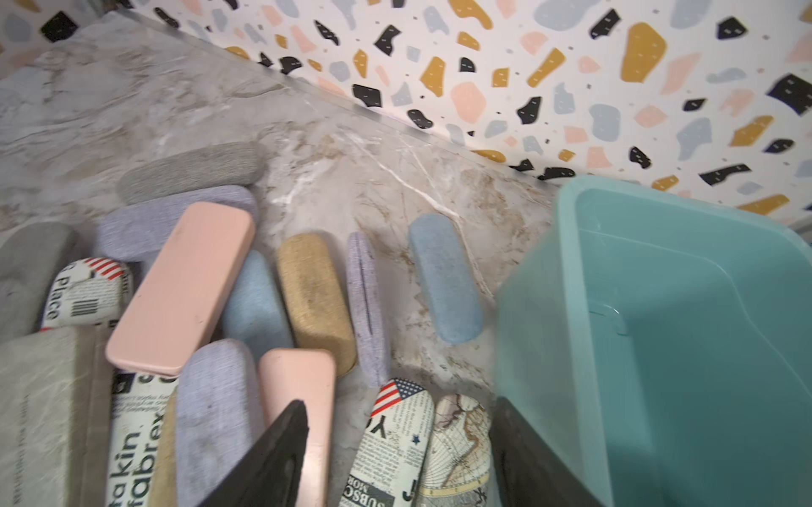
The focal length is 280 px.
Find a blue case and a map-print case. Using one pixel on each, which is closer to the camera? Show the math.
Blue case: at (444, 280), depth ≈ 33.1 cm
Map-print case: at (457, 439), depth ≈ 26.8 cm
Compare the depths: 26.8 < 33.1
Answer: map-print case
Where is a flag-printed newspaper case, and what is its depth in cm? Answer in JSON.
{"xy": [395, 443], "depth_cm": 26.1}
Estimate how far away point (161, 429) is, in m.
0.233
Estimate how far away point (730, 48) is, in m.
0.289
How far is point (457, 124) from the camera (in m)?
0.475
